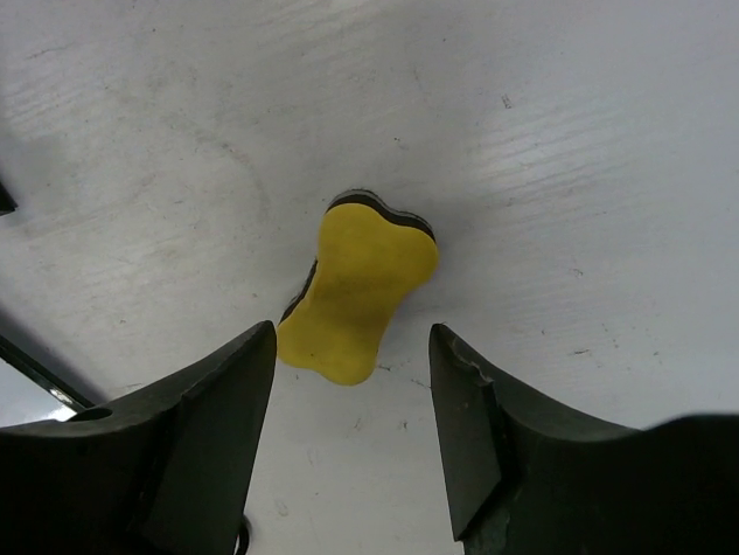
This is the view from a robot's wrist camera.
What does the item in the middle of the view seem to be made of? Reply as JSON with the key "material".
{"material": "foam or felt-like layers"}
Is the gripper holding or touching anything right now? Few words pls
Nothing held, jaws are open
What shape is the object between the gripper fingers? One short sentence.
It looks like a rounded bone, with a narrower middle and two lobes at each end.
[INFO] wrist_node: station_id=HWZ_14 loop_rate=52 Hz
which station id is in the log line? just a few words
HWZ_14
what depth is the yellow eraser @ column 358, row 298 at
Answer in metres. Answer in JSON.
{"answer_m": 0.161}
